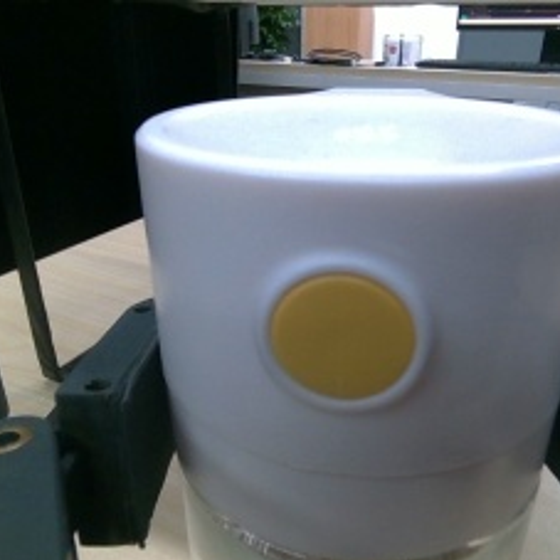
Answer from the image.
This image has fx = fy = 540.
[request] Depth estimate for the round yellow button located at <341, 331>, please.
[reply] 5.8 centimeters
[request] width of the round yellow button located at <341, 331>?
[reply] 1.6 centimeters
